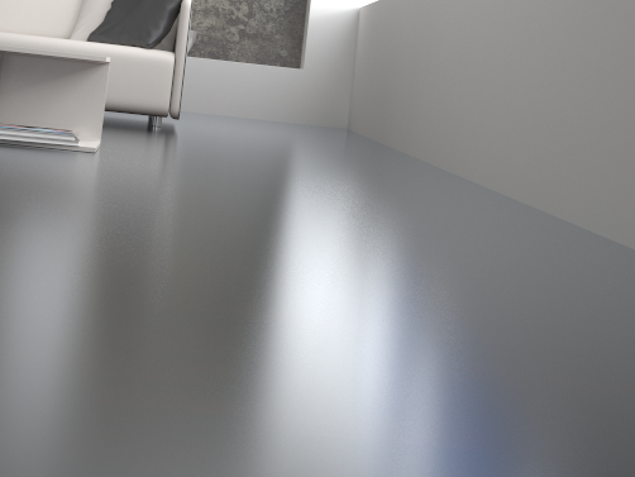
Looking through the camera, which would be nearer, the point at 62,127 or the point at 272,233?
the point at 272,233

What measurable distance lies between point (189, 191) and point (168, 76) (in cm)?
271

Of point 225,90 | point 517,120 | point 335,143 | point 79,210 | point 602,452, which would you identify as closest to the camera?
point 602,452

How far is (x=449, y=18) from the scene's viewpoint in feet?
16.0

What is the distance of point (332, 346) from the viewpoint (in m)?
1.38

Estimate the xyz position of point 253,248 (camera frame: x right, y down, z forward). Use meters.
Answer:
(-0.12, 0.02, 2.05)

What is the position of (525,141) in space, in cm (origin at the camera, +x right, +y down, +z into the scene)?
(67, -31, 364)

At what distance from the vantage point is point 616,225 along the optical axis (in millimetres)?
2838

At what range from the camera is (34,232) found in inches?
76.3

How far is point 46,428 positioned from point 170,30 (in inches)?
187

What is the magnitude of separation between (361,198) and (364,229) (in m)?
0.69

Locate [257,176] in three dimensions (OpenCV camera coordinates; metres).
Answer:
(-0.19, -0.19, 3.47)

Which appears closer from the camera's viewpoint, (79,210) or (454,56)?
(79,210)

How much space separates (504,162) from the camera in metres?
3.87

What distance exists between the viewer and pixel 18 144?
3603 millimetres

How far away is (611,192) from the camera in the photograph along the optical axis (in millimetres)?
2879

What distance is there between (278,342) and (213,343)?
0.09 metres

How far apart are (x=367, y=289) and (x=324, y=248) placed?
0.38 metres

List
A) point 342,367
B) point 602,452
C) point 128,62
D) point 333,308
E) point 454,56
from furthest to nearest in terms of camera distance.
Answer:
point 128,62 > point 454,56 > point 333,308 > point 342,367 > point 602,452

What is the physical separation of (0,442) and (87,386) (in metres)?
0.18

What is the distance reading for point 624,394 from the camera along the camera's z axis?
1331mm

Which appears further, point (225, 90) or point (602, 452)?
point (225, 90)

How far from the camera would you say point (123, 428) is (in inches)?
39.1
